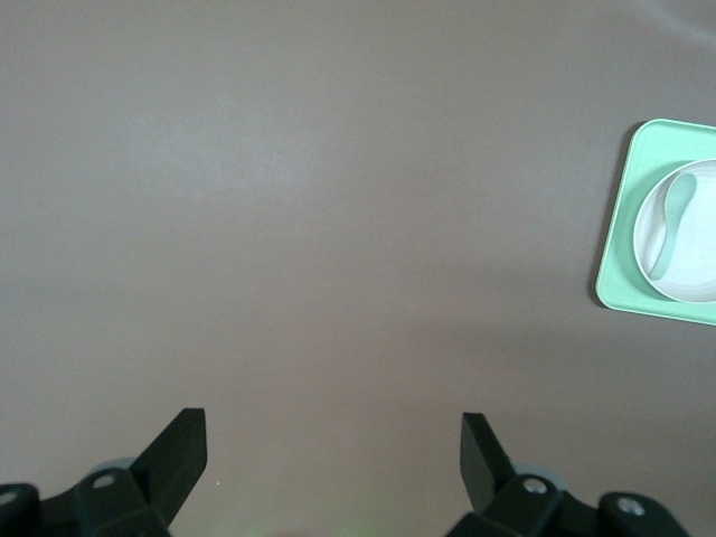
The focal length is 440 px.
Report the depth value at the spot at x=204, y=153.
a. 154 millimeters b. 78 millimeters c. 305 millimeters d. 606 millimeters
d
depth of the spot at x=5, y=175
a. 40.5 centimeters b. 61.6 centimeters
b
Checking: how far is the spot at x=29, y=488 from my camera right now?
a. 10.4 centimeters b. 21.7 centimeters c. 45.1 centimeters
a
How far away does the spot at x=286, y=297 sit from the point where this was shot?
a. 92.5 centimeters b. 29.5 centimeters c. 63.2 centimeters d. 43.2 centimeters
c
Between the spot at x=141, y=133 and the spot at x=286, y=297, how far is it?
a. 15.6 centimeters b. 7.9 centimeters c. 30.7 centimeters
c
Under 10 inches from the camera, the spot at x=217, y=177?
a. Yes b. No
b
